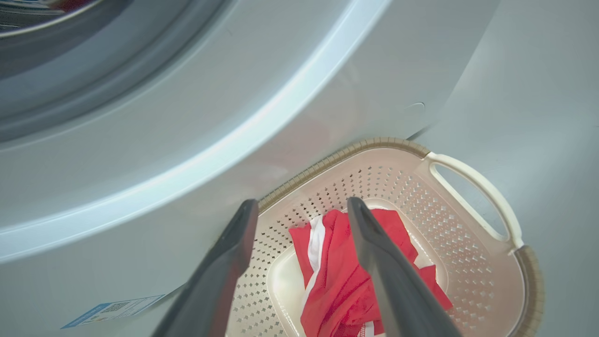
(1) Find the real distance, not the image one, between the spot at 118,46 and the spot at 208,50. (Unit: cm) Return JSON.
Solution: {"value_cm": 4.4}
(2) distance camera the spot at 158,69
(Unit: cm) Return JSON.
Solution: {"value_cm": 12.6}
(3) Estimate the camera's range to the spot at 310,50. (Unit: cm) Return JSON.
Solution: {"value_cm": 14.6}
